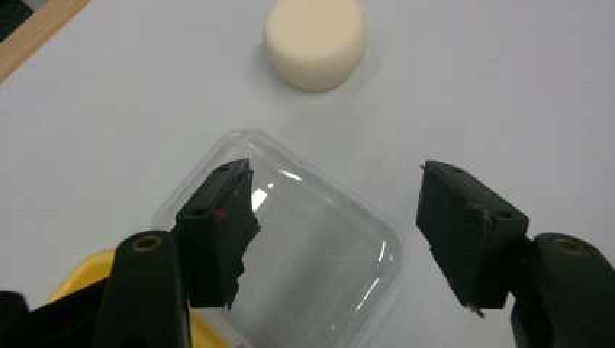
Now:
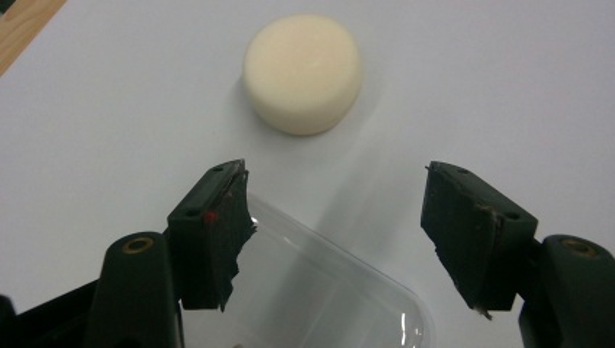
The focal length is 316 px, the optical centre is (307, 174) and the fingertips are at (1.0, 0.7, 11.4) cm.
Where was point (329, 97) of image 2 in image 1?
[337, 55]
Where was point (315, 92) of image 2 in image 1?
[325, 47]
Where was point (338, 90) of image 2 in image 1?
[345, 48]
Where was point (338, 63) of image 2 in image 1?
[345, 23]
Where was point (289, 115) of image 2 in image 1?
[302, 72]
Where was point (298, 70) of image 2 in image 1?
[312, 30]
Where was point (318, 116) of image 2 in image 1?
[327, 74]
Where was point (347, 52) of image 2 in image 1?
[355, 17]
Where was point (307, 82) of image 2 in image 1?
[319, 40]
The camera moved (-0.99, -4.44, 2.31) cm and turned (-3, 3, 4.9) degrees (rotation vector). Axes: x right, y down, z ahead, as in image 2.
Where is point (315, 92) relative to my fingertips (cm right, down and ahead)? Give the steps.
Same point in image 1: (325, 47)
Lens distortion: small
Corrected for the turn = (325, 47) rotated by (3, -3, -4.9) degrees = (297, 27)
Parallax in y = 27 - 92 = -65 px
Pixels from centre = 27 - 174 = -147 px
Depth = (focal length * move down - pixels from centre * move ahead) / parallax = (316 * (-4.44) - (-147) * 2.31) / (-65) = (-1403.04 - (-339.57)) / (-65) = -1063.47 / (-65) = 16.4 cm
Right of the camera = (x - centre x) * depth / focal length = (315 - 307) * 16.4 / 316 = 0.4 cm
Down from the camera = (y - centre y) * depth / focal length = (92 - 174) * 16.4 / 316 = -4.3 cm
From the fingertips = (right, down, depth) - fingertips = (0.4, -4.3, 16.4) - (1.0, 0.7, 11.4) = (-0.6, -5.0, 5.0) cm
Would the fingertips close on that exact spot? no
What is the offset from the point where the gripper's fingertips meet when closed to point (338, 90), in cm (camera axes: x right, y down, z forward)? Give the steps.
Same point in image 1: (345, 48)
Lens distortion: small
Corrected for the turn = (345, 48) rotated by (3, -3, -4.9) degrees = (317, 27)
Parallax in y = 27 - 90 = -63 px
Pixels from centre = 27 - 174 = -147 px
Depth = (focal length * move down - pixels from centre * move ahead) / parallax = (316 * (-4.44) - (-147) * 2.31) / (-63) = (-1403.04 - (-339.57)) / (-63) = -1063.47 / (-63) = 16.9 cm
Right of the camera = (x - centre x) * depth / focal length = (338 - 307) * 16.9 / 316 = 1.7 cm
Down from the camera = (y - centre y) * depth / focal length = (90 - 174) * 16.9 / 316 = -4.5 cm
From the fingertips = (right, down, depth) - fingertips = (1.7, -4.5, 16.9) - (1.0, 0.7, 11.4) = (0.7, -5.2, 5.5) cm
Would the fingertips close on that exact spot? no
